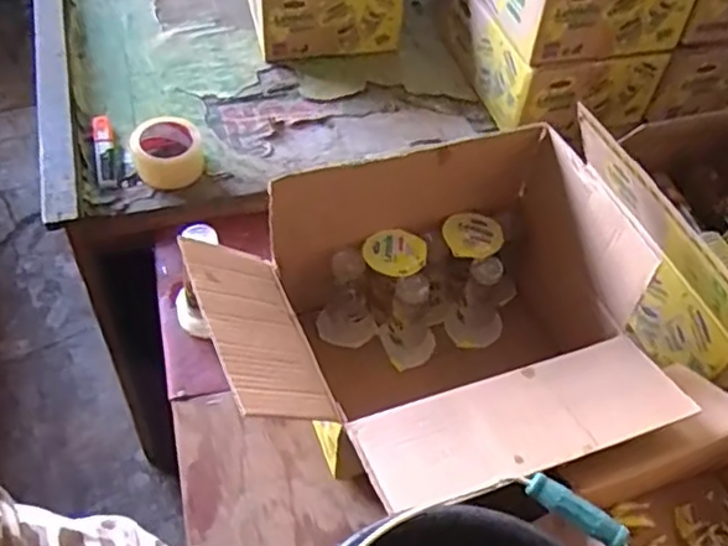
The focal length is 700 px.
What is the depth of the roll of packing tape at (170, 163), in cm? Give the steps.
Opposite edges: (131, 153), (204, 153)
Real size ≈ 10.5 cm
Apparent size = 204 − 131 = 73 px
Distance from the camera = focal length × real size ÷ apparent size = 700 × 10.5 ÷ 73 = 100.7 cm
